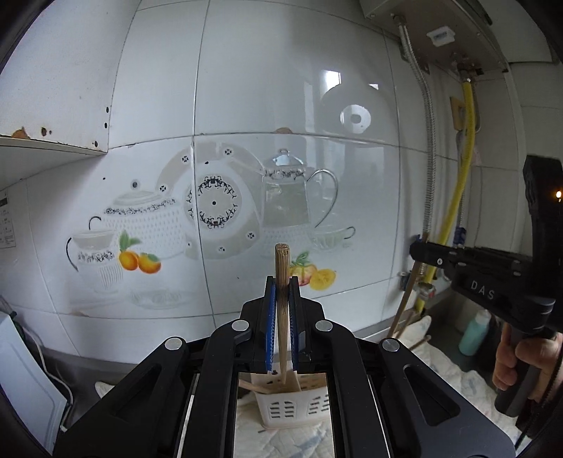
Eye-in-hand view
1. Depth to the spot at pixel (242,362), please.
6 cm
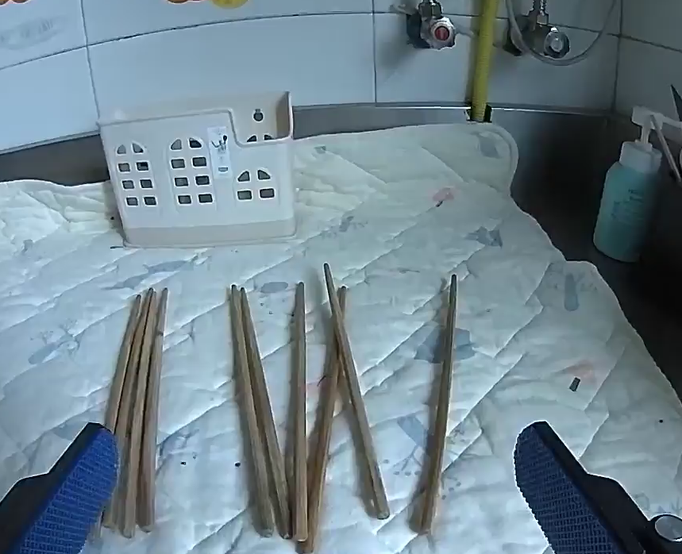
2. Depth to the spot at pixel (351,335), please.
36 cm
